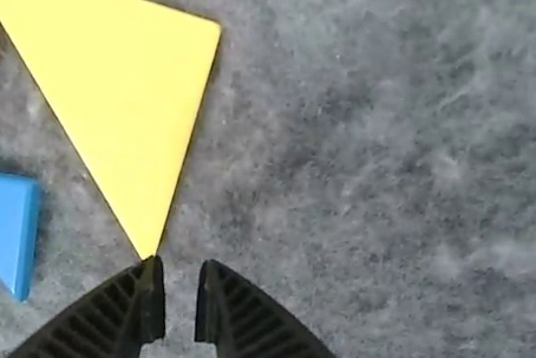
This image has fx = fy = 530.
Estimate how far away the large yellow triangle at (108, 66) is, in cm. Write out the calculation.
Actual span ≈ 4.6 cm
Endpoints: (49, 102), (192, 17)
Span in the image = √((192 - 49)² + (102 - 17)²) = 166 px
Distance = focal length · actual span / span in the image = 530 · 4.6 / 166 = 14.7 cm
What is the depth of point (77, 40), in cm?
14.6
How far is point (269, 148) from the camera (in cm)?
15.5
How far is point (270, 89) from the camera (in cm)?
15.2
